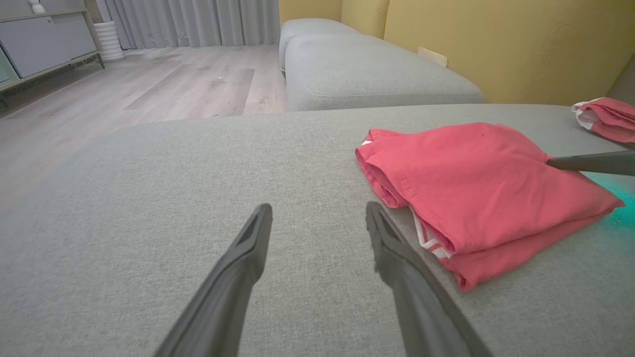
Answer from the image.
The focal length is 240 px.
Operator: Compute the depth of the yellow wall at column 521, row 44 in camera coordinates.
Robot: approx. 61.2 cm
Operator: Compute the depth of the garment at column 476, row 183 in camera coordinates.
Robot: approx. 21.5 cm
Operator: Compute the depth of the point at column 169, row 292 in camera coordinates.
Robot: approx. 17.0 cm
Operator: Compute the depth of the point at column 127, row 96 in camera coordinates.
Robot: approx. 161.1 cm
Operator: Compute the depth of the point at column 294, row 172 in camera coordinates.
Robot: approx. 27.2 cm
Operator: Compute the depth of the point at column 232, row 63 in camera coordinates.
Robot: approx. 235.3 cm
